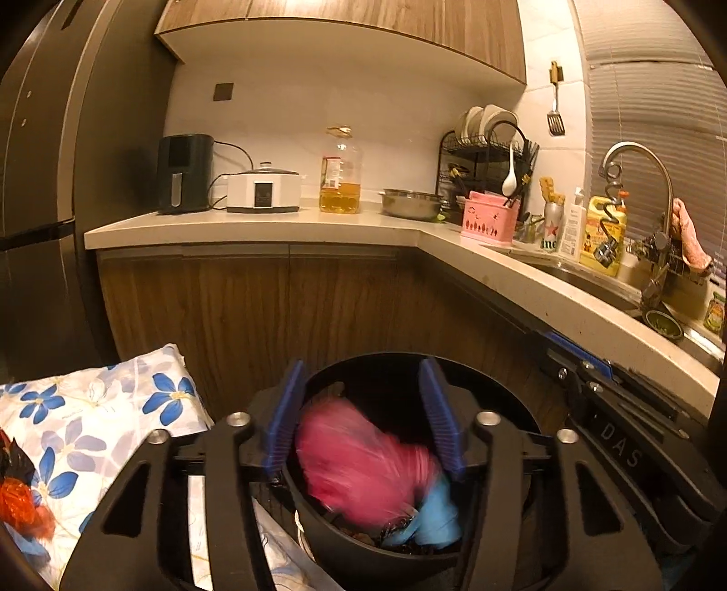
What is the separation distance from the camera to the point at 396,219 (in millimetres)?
1004

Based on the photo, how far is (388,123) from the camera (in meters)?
1.11

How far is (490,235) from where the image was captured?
693 millimetres

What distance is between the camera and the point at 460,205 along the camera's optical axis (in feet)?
3.69

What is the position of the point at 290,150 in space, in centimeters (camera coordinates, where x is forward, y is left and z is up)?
(105.6, 30.4, 62.9)

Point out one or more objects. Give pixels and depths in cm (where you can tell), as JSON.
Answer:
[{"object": "blue glove", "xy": [436, 513]}, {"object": "blue-flowered cloth", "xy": [91, 409]}, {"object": "round black bin", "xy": [500, 395], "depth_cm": 25.2}, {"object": "pink plastic bag", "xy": [359, 473]}]

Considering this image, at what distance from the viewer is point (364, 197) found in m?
1.21

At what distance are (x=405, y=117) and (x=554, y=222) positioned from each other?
2.670ft

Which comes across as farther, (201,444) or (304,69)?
(304,69)

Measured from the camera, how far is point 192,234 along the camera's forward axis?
59.8cm

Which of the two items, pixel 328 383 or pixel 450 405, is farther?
pixel 328 383

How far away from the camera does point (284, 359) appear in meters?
0.80

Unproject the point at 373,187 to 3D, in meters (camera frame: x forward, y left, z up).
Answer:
(1.206, -0.052, 0.501)

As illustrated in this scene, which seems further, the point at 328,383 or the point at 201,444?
the point at 328,383

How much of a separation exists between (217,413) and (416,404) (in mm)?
809

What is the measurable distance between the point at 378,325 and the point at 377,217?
38.0 centimetres

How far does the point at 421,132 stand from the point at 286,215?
82.7 centimetres

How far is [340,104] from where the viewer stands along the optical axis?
1.03m
